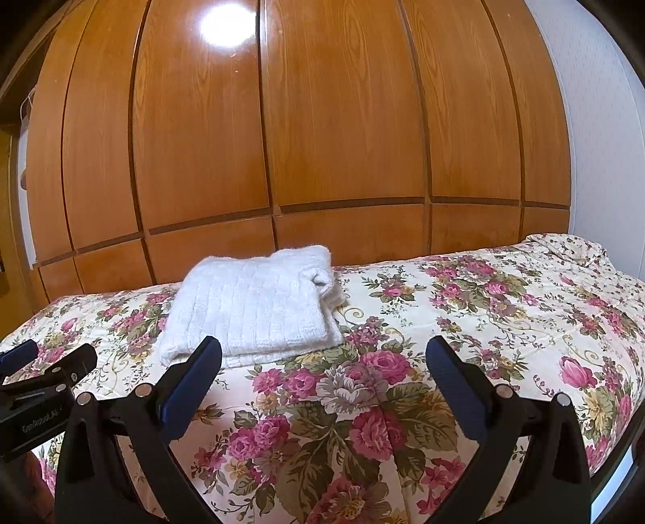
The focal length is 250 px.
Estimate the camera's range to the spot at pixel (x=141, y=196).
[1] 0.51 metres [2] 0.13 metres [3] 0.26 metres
1
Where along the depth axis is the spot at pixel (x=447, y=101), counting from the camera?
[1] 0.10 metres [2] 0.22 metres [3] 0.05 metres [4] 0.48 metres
4
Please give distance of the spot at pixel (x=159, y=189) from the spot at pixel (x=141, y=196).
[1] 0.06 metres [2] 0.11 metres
1
